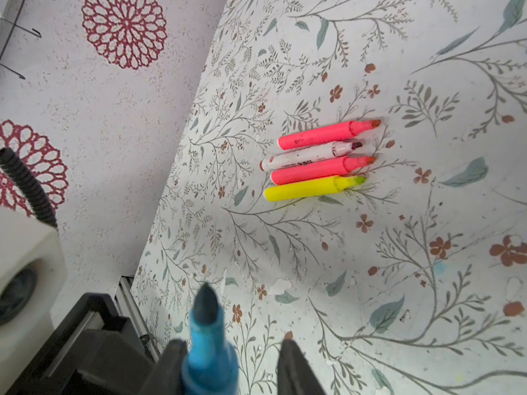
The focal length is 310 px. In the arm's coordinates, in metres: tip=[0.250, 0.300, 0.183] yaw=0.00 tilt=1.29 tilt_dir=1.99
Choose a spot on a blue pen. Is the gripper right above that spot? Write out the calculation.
Blue pen: at (209, 371)
Spot straight below the gripper: (471, 379)
Offset right in the picture ≈ 0.018 m (as if seen from straight overhead; perspective puts the point's pixel left of the landing spot)
Offset up in the picture ≈ -0.006 m (as if seen from straight overhead; perspective puts the point's pixel above the landing spot)
Picture right, in the arm's axes = (cos(yaw), sin(yaw)) = (cos(0.00), sin(0.00)) = (1.000, 0.000)
Picture up, in the arm's axes = (-sin(yaw), cos(yaw)) = (0.000, 1.000)
Move = offset right * picture right + offset up * picture up = 0.018 * (1.000, 0.000) + (-0.006) * (0.000, 1.000) = (0.018, -0.006) m
Goal = tip + move = (0.250, 0.300) + (0.018, -0.006) = (0.268, 0.294) m
Length of the move = sqrt(0.018^2 + (-0.006)^2) = 0.019 m
Lined up (within 0.02 m)? 0.019 < 0.02, so yes
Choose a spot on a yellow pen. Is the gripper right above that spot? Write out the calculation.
Yellow pen: at (333, 184)
Spot straight below the gripper: (471, 379)
Offset right in the picture ≈ -0.048 m
Offset up in the picture ≈ 0.143 m
Picture right, in the arm's axes = (cos(yaw), sin(yaw)) = (cos(0.00), sin(0.00)) = (1.000, 0.000)
Picture up, in the arm's axes = (-sin(yaw), cos(yaw)) = (0.000, 1.000)
Move = offset right * picture right + offset up * picture up = -0.048 * (1.000, 0.000) + 0.143 * (0.000, 1.000) = (-0.048, 0.143) m
Goal = tip + move = (0.250, 0.300) + (-0.048, 0.143) = (0.202, 0.443) m
Length of the move = sqrt((-0.048)^2 + 0.143^2) = 0.151 m
Lined up (within 0.02 m)? 0.151 >= 0.02, so no
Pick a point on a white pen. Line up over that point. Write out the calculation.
White pen: at (333, 149)
Spot straight below the gripper: (471, 379)
Offset right in the picture ≈ -0.038 m
Offset up in the picture ≈ 0.172 m
Picture right, in the arm's axes = (cos(yaw), sin(yaw)) = (cos(0.00), sin(0.00)) = (1.000, 0.000)
Picture up, in the arm's axes = (-sin(yaw), cos(yaw)) = (0.000, 1.000)
Move = offset right * picture right + offset up * picture up = -0.038 * (1.000, 0.000) + 0.172 * (0.000, 1.000) = (-0.038, 0.172) m
Goal = tip + move = (0.250, 0.300) + (-0.038, 0.172) = (0.212, 0.472) m
Length of the move = sqrt((-0.038)^2 + 0.172^2) = 0.176 m
Lined up before moving (within 0.02 m)? 0.176 >= 0.02, so no
